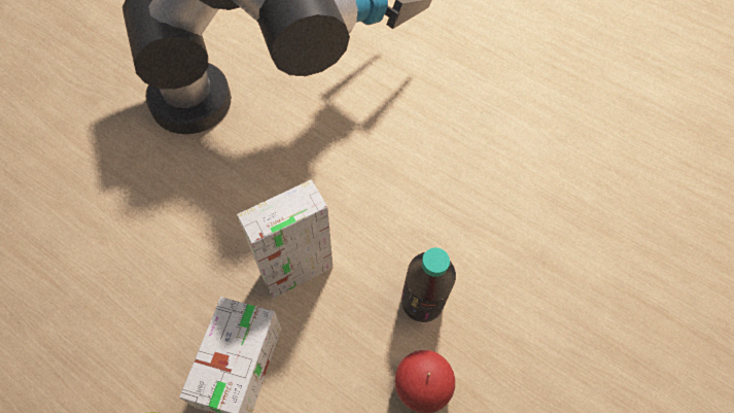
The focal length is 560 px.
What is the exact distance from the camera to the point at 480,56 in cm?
95.9

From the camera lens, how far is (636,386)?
709 millimetres

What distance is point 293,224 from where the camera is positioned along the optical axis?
60.6cm

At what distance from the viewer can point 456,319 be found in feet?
2.441

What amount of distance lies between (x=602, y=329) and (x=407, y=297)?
0.267 m

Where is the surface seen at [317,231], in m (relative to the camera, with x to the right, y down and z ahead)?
(-0.057, 0.028, 0.652)

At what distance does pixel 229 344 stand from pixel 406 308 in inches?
8.91

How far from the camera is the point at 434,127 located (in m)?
0.888

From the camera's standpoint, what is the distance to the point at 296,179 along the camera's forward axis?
0.838 meters

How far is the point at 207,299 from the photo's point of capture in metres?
0.750

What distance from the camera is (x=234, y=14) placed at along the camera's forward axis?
993mm

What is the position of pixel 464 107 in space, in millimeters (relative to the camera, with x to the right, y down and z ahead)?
(158, -160, 907)

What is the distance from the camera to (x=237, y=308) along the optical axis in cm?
66.8

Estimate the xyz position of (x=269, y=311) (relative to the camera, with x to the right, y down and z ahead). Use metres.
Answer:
(-0.116, 0.124, 0.667)

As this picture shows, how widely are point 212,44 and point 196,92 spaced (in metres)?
0.165
